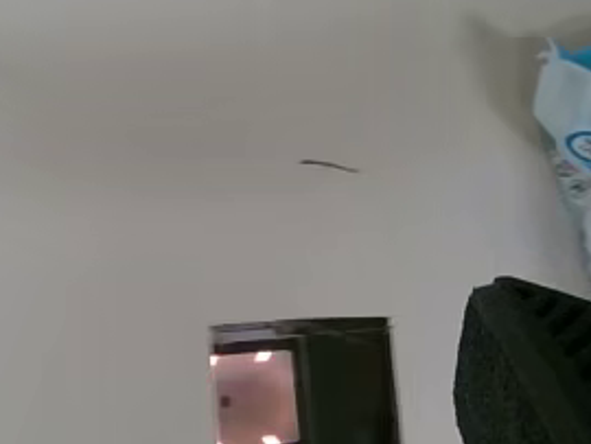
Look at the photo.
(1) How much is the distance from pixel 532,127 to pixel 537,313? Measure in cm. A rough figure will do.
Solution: 27 cm
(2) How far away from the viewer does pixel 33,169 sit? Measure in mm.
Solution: 270 mm
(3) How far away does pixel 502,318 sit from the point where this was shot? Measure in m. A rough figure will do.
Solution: 0.11 m
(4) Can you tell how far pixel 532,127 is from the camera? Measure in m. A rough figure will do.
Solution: 0.37 m
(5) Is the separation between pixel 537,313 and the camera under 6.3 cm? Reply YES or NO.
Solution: NO
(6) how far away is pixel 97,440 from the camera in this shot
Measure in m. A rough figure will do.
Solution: 0.26 m
